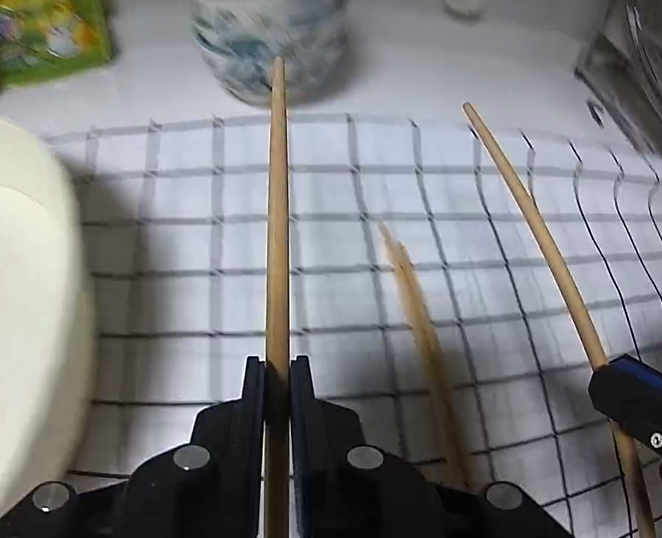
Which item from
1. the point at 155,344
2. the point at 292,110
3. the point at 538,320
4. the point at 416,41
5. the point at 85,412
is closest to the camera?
the point at 85,412

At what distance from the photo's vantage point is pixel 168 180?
286 millimetres

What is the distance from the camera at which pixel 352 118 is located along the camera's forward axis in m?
0.311

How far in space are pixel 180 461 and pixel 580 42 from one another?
1.944 ft

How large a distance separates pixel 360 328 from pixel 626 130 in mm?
398

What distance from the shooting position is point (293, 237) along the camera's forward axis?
0.911 ft

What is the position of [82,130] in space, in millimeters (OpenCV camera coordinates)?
(-187, -106, 293)

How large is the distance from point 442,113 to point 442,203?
11.6 centimetres

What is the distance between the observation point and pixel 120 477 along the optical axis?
0.188m

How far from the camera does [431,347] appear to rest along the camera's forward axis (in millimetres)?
248

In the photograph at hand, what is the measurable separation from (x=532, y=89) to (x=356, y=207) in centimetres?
28.8

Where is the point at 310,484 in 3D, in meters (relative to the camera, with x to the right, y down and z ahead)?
(-0.003, 0.040, 0.076)

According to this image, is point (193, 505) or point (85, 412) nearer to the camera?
point (193, 505)

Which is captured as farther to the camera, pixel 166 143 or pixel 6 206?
pixel 166 143

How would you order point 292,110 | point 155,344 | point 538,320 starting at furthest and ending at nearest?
point 292,110 → point 538,320 → point 155,344

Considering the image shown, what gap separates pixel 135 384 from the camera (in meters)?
0.216

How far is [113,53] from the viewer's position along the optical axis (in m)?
0.375

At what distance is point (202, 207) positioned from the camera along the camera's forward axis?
28.0cm

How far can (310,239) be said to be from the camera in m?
0.279

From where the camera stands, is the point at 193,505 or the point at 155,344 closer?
the point at 193,505

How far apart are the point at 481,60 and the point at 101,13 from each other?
15.58 inches

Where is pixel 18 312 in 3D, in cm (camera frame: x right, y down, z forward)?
(-16.7, 2.5, 20.0)

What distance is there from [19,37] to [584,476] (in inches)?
22.25
